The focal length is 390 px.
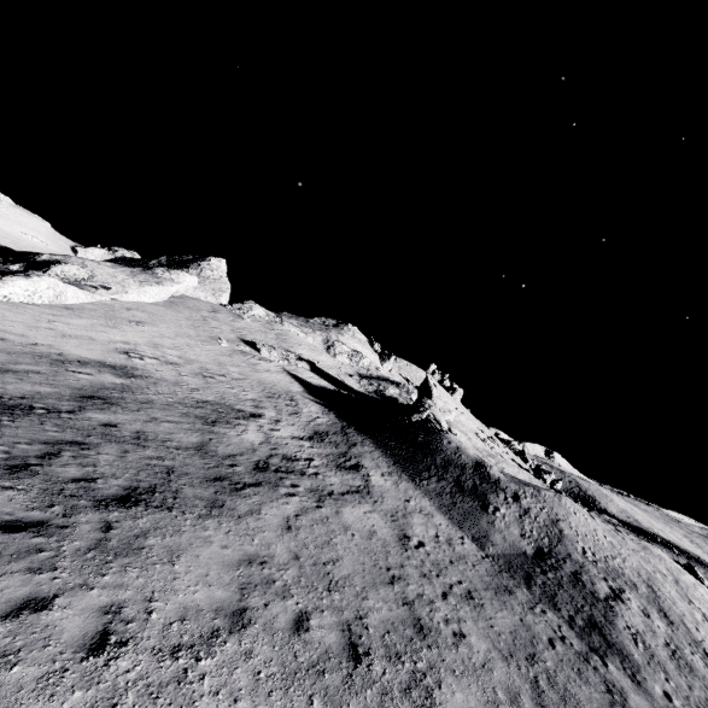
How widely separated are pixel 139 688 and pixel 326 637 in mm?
3296

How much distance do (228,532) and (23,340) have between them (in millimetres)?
13640

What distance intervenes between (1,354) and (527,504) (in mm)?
23521

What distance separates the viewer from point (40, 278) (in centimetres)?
2097

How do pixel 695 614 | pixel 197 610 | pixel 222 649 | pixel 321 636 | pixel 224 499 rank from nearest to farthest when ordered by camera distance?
pixel 222 649 < pixel 197 610 < pixel 321 636 < pixel 224 499 < pixel 695 614

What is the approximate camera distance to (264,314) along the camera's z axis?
46.2m

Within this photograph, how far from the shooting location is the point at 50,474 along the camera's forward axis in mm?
8445

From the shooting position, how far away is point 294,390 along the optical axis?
28505 mm

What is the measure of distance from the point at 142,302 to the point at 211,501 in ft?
82.7

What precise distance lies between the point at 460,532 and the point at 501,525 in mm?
2469

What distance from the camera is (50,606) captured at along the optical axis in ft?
17.3

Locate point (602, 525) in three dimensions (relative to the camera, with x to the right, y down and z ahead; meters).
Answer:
(14.59, 10.07, 22.74)

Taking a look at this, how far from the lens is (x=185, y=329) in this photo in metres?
28.7

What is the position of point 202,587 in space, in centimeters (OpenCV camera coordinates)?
(-270, 416, 690)

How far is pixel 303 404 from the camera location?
26277 mm

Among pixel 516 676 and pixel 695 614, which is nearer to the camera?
pixel 516 676

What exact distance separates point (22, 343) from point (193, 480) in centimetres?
1090

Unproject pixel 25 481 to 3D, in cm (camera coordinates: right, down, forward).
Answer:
(-656, 256, 776)

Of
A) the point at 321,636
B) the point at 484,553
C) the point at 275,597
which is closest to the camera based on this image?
the point at 321,636

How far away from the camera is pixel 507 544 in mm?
15783

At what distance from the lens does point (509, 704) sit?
7298 mm

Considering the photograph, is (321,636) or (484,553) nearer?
(321,636)

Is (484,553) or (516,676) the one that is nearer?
(516,676)
